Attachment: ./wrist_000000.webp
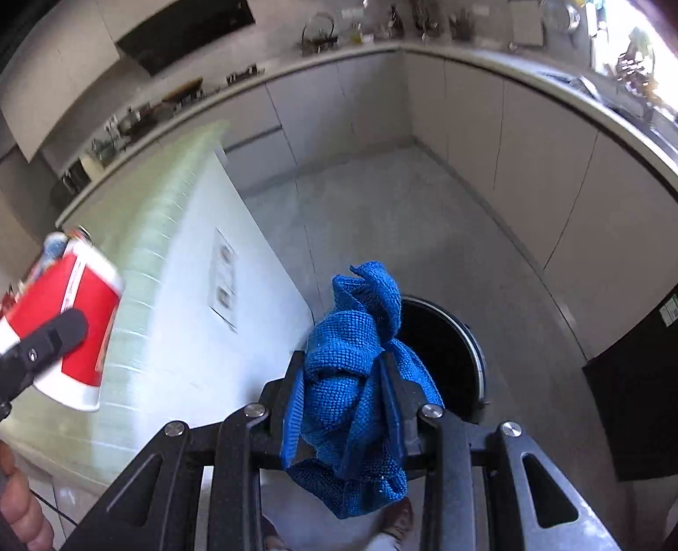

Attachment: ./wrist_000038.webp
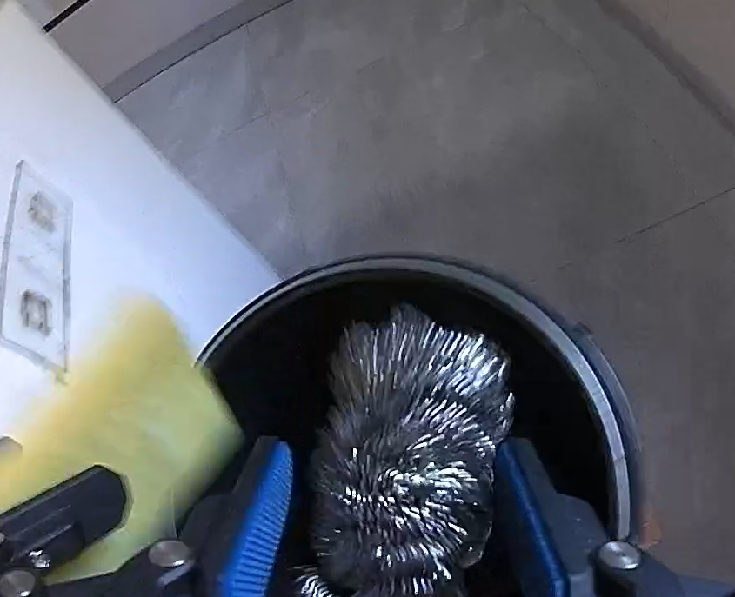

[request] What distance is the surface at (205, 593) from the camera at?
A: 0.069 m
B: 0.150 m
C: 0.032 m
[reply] A
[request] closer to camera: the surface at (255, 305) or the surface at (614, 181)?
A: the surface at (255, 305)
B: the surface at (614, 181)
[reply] A
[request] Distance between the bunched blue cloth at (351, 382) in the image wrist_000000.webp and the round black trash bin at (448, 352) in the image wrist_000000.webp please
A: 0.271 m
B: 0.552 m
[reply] A
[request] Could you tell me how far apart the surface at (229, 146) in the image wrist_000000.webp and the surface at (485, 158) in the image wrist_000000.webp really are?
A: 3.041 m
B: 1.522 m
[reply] B
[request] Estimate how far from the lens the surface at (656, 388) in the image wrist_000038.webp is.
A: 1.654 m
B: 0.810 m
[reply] B
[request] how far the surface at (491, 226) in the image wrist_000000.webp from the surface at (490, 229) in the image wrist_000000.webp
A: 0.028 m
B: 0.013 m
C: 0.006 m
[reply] A
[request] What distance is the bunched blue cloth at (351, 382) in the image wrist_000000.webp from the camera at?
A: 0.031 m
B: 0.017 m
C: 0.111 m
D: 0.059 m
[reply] C
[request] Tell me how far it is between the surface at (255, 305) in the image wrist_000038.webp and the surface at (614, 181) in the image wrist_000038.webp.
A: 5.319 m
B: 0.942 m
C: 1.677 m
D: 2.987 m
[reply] B
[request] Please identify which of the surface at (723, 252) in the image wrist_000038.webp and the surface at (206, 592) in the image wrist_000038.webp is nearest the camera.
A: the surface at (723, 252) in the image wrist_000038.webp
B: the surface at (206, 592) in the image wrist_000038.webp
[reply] B
